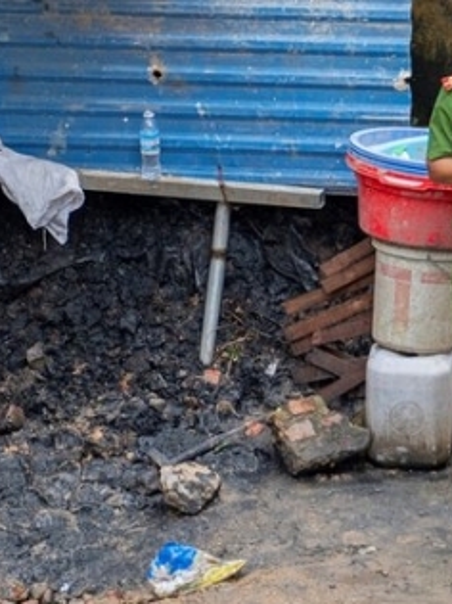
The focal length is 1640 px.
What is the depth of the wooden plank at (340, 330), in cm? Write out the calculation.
Edges: (310, 338), (371, 316)
Actual size ≈ 32.5 cm
Size in pixels = √((371 - 310)² + (338 - 316)²) = 65 px
Distance = focal length · actual size / size in pixels = 1640 · 32.5 / 65 = 820.0 cm
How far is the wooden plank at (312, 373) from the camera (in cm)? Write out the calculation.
Edges: (290, 369), (334, 377)
Actual size ≈ 22.5 cm
Size in pixels = √((334 - 290)² + (377 - 369)²) = 45 px
Distance = focal length · actual size / size in pixels = 1640 · 22.5 / 45 = 820.0 cm
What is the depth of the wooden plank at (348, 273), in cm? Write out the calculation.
Edges: (320, 289), (374, 262)
Actual size ≈ 29.7 cm
Size in pixels = √((374 - 320)² + (289 - 262)²) = 60 px
Distance = focal length · actual size / size in pixels = 1640 · 29.7 / 60 = 811.8 cm
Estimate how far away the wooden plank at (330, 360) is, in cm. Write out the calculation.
Edges: (304, 357), (363, 370)
Actual size ≈ 30.4 cm
Size in pixels = √((363 - 304)² + (370 - 357)²) = 60 px
Distance = focal length · actual size / size in pixels = 1640 · 30.4 / 60 = 830.9 cm
